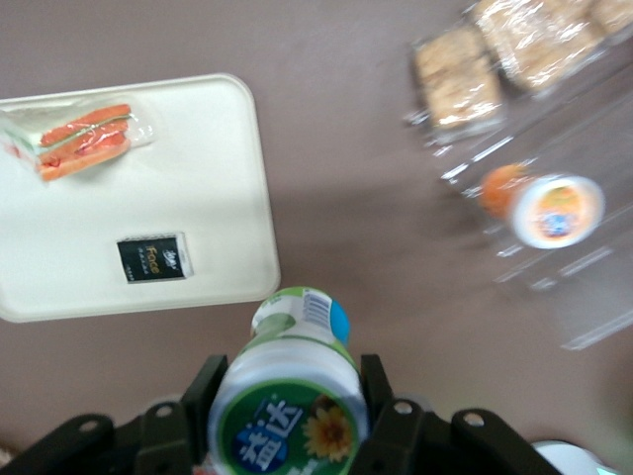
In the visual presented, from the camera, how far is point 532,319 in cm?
49.9

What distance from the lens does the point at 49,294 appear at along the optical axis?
1.621 ft

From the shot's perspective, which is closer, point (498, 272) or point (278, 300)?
point (278, 300)

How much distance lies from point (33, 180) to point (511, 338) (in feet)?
2.08

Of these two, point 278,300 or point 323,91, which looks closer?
point 278,300

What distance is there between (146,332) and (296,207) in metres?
0.27

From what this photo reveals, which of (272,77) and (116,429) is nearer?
(116,429)

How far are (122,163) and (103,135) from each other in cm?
4.9

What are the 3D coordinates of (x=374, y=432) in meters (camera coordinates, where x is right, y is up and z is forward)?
(0.013, -0.048, 0.093)

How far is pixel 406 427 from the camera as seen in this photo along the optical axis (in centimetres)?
9.5

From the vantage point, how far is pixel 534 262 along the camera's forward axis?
0.47 m

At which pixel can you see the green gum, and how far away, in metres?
(289,397), 0.120 metres

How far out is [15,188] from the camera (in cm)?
45.1

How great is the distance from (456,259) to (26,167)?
0.53 metres

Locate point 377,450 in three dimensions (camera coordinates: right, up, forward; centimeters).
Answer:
(1.2, -4.5, 8.1)

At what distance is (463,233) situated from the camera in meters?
0.46

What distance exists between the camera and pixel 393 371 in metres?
0.53

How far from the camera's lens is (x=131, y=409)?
55.2 centimetres
